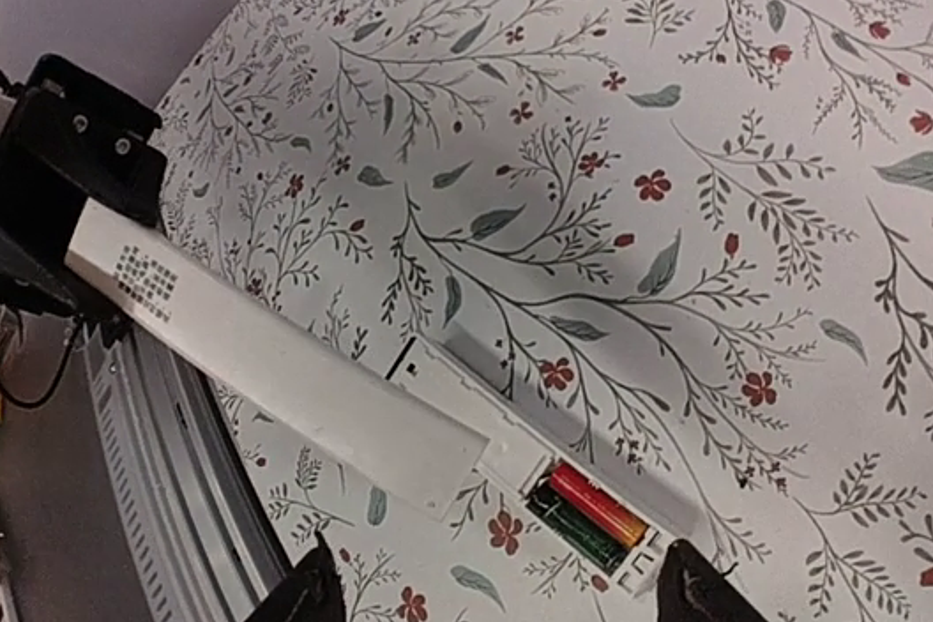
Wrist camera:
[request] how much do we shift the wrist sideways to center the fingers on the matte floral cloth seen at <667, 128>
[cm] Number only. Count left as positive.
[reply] -8.4
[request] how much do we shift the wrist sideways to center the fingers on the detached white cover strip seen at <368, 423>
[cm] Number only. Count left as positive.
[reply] 3.3
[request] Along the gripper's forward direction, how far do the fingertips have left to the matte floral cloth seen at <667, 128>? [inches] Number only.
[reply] 8.4
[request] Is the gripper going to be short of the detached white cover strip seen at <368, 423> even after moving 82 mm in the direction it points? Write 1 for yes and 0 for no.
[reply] 0
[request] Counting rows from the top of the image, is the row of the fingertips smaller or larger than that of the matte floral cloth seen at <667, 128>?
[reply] larger
